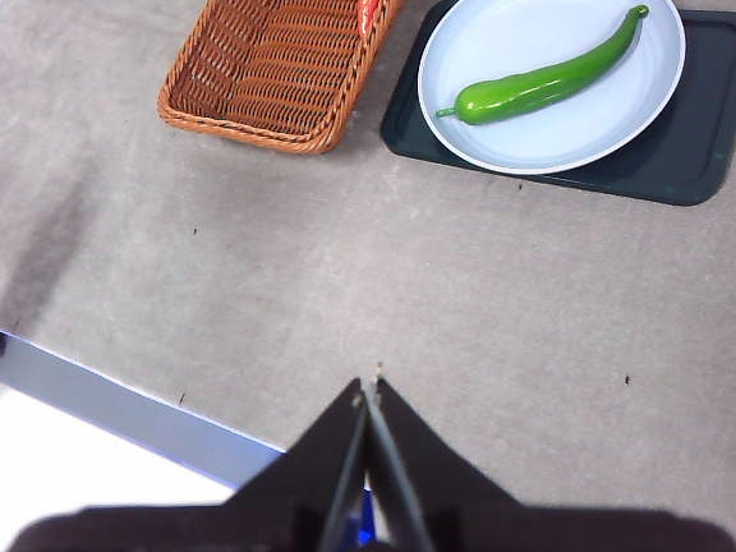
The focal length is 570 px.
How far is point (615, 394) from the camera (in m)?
0.38
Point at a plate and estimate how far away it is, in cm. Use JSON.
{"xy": [511, 27], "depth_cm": 49.6}
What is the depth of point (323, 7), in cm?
56.4
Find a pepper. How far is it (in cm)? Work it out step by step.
Pixel: (541, 82)
Endpoints: (460, 119), (634, 36)
Size in pixels = √((634 - 460)² + (119 - 36)²) = 193 px
Physical size ≈ 14.2 cm
Depth = focal length · physical size / size in pixels = 570 · 14.2 / 193 = 41.9 cm
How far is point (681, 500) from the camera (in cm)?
35.0
